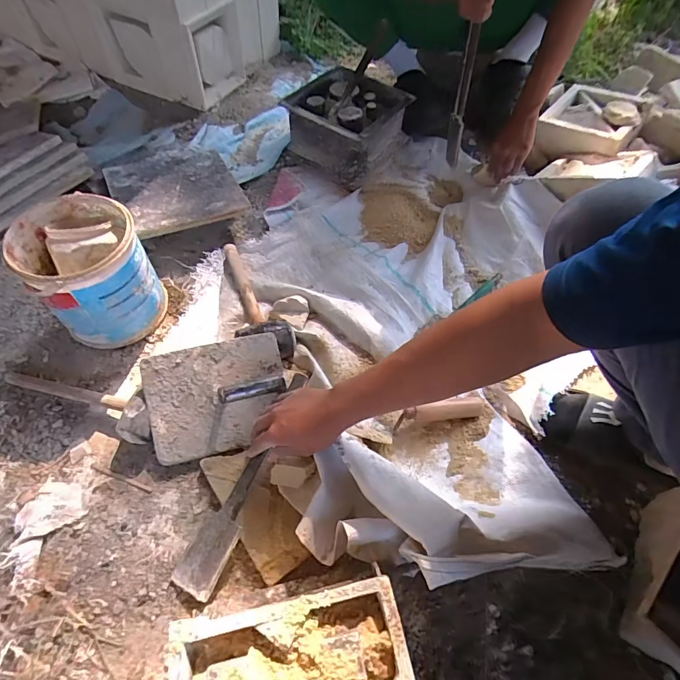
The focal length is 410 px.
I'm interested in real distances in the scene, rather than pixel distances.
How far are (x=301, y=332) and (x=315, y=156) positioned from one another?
19.73 inches

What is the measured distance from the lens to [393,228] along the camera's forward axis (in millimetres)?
905

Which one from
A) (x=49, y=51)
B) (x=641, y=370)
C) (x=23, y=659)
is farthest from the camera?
(x=49, y=51)

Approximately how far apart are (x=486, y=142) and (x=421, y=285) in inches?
23.26

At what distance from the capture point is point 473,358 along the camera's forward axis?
40.9 centimetres

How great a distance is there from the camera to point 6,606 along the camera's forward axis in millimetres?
501

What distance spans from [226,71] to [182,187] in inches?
18.51

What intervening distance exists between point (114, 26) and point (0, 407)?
0.897 m

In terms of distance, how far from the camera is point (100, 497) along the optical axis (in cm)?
59.4

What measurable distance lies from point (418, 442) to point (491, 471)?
117 mm

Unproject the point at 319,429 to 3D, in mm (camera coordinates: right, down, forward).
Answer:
(-26, 111, 504)

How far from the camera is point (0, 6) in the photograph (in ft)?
3.554

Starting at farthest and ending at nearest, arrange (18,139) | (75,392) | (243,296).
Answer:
(18,139)
(243,296)
(75,392)

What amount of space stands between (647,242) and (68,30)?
1.377 meters

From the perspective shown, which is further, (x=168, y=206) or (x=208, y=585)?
(x=168, y=206)

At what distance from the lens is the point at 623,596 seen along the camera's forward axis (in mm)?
522

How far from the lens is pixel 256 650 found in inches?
16.28

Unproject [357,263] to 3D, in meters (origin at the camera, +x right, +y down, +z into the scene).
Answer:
(0.036, -0.157, 0.839)

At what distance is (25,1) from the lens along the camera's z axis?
1.032 m

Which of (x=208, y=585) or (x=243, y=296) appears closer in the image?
(x=208, y=585)

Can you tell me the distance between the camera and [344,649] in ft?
1.325

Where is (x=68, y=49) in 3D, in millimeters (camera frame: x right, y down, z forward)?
(-718, -769, 1079)
